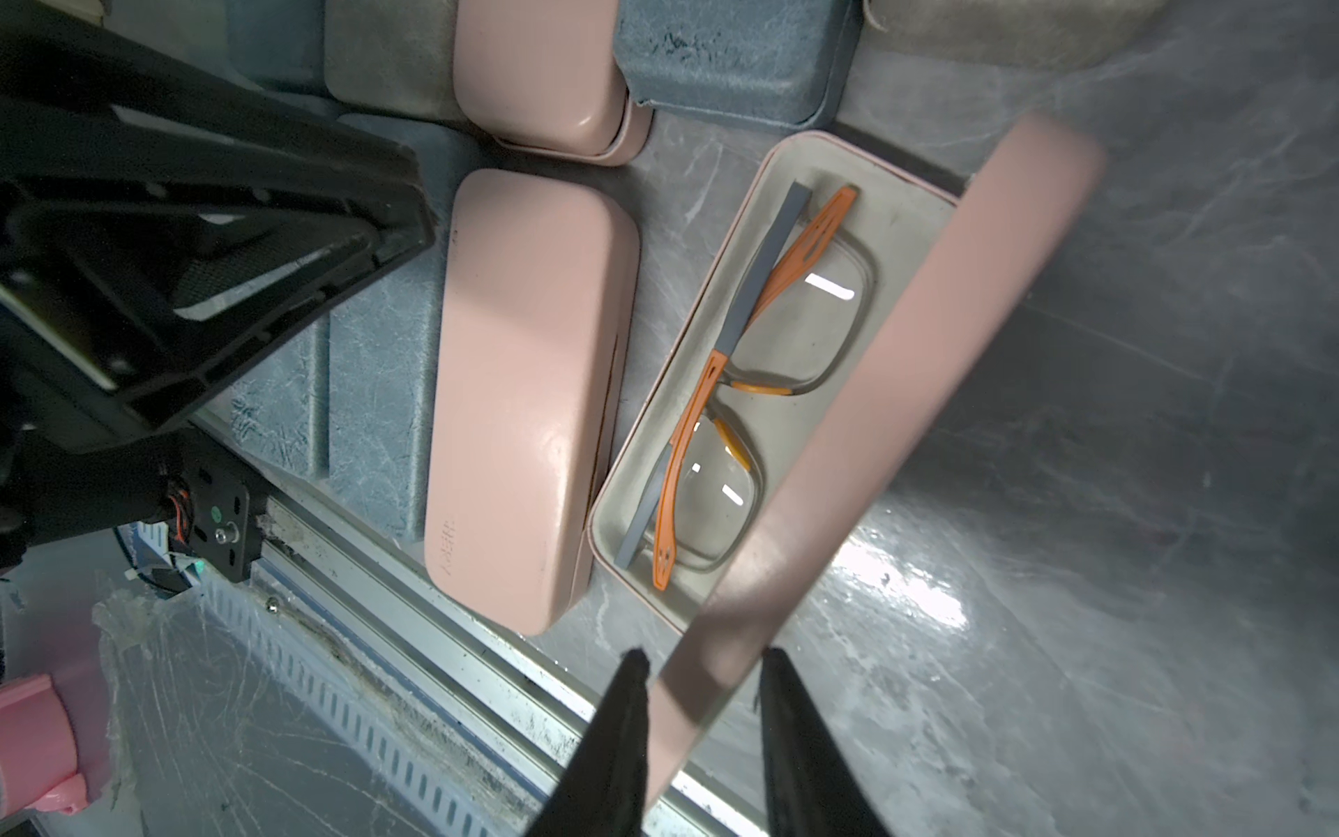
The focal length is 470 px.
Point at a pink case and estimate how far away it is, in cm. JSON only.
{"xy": [546, 245], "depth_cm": 16.2}
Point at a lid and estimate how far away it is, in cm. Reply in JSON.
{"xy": [541, 88], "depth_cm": 15.6}
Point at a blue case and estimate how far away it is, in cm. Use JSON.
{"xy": [746, 65], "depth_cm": 12.7}
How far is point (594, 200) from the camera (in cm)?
15.6
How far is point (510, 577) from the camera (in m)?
0.189
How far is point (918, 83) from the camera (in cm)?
14.1
